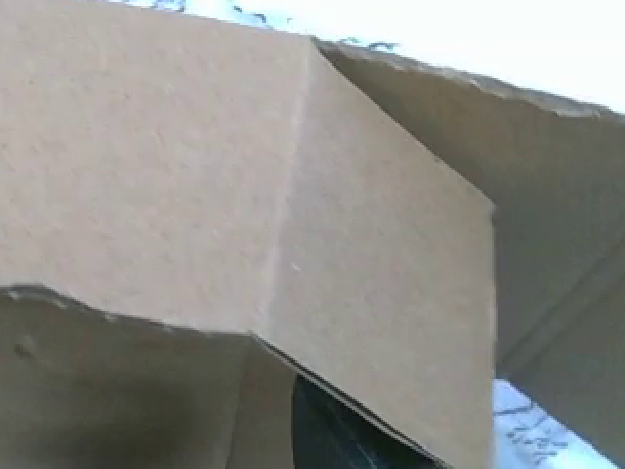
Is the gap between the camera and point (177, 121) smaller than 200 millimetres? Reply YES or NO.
YES
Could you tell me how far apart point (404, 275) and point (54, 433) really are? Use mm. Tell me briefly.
A string stretched from point (404, 275) to point (54, 433) would measure 102 millimetres.
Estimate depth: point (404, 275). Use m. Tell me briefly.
Point (404, 275) sits 0.116 metres from the camera.
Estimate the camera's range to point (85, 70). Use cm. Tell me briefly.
The distance from the camera to point (85, 70) is 11.0 centimetres.
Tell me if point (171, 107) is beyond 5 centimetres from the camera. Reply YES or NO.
YES
